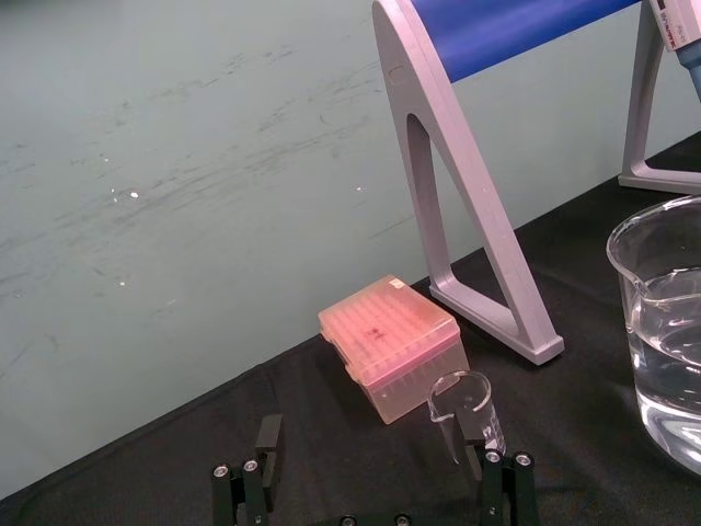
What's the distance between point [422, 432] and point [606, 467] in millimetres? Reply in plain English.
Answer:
I get 105 millimetres.
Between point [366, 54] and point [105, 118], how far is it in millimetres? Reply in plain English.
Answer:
I get 362 millimetres.
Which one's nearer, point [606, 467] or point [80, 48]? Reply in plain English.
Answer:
point [606, 467]
